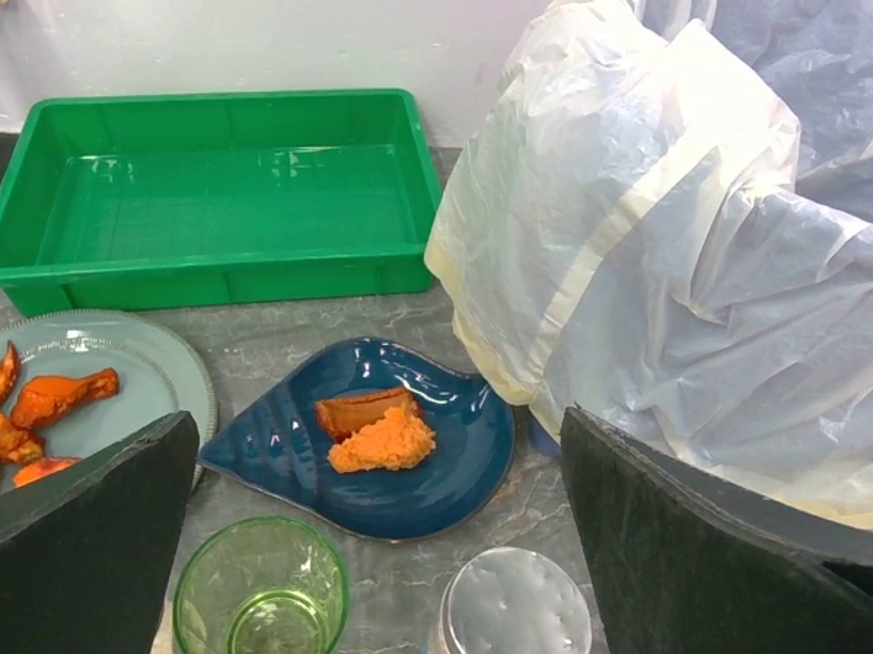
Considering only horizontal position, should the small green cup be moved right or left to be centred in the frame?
right
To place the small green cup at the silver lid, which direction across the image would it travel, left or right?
right
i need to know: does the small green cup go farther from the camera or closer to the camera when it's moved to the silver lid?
closer
